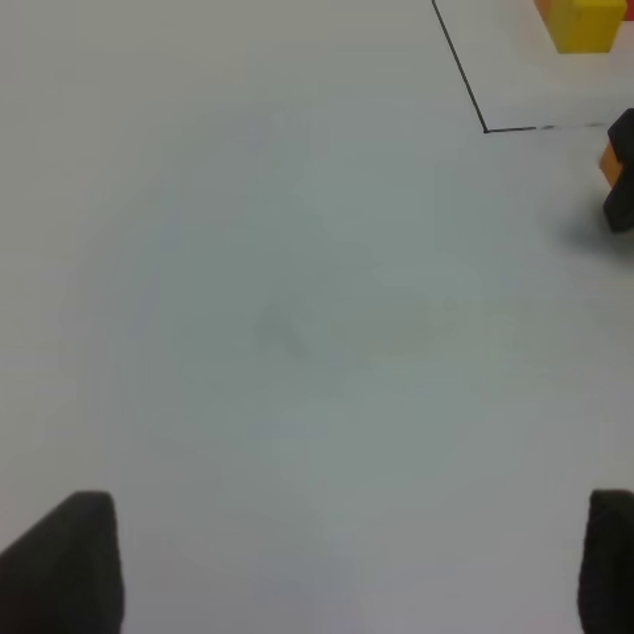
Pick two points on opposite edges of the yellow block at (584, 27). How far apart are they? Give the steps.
Real size ≈ 5.1 cm
Edge pixels: (547, 27), (618, 27)
Size in pixels = 618 − 547 = 71 px
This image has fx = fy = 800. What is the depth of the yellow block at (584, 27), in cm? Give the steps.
Depth = focal length × real size / size in pixels = 800 × 5.1 / 71 = 57.5 cm
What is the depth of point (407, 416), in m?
0.408
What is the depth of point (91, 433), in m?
0.396
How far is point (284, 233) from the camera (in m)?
0.481
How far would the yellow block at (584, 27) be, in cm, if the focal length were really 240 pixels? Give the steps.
Depth = focal length × real size / size in pixels = 240 × 5.1 / 71 = 17.2 cm
